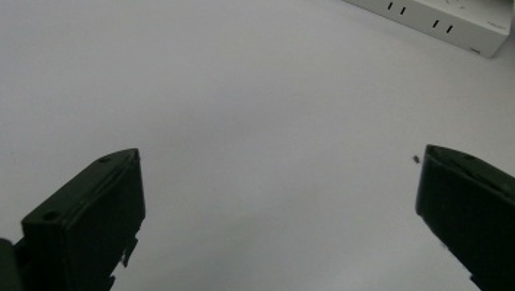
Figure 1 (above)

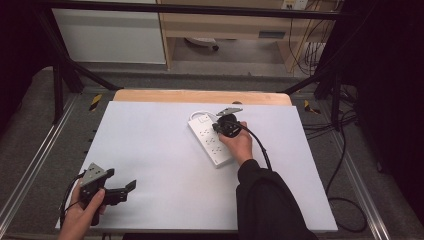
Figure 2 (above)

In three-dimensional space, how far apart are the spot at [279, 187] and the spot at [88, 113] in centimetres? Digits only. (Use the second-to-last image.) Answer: 12.4
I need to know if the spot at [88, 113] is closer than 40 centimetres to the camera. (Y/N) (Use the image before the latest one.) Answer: Y.
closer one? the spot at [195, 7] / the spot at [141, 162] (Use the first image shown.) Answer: spot at [141, 162]
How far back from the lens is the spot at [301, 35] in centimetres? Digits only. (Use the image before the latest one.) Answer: 27.3
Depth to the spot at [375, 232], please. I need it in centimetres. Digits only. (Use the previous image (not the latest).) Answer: 16.8
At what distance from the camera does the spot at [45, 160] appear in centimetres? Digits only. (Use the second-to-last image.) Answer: 16.6
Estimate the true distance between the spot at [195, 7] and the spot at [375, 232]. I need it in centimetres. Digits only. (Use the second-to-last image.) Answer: 23.2
